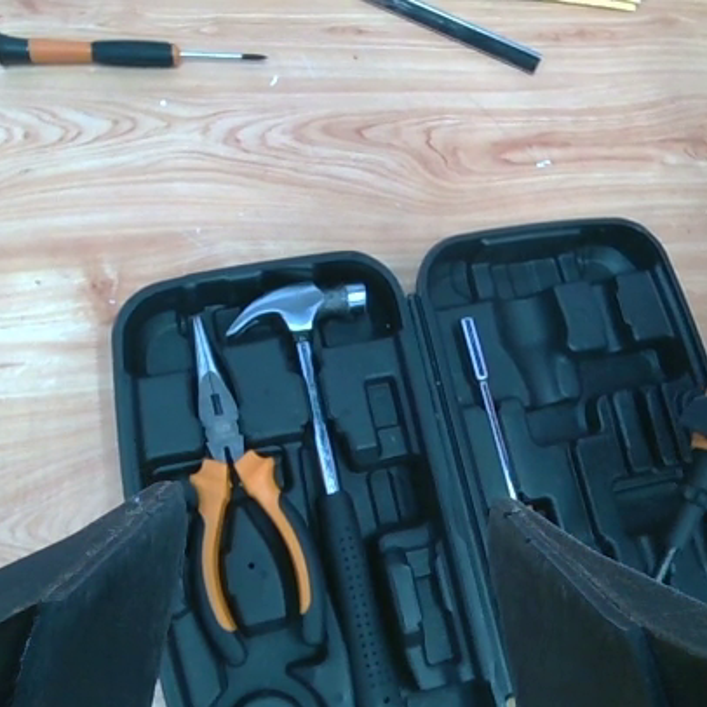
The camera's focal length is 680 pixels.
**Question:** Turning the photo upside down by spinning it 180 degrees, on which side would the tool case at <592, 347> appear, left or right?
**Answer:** left

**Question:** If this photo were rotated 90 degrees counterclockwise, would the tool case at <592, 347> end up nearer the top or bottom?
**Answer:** top

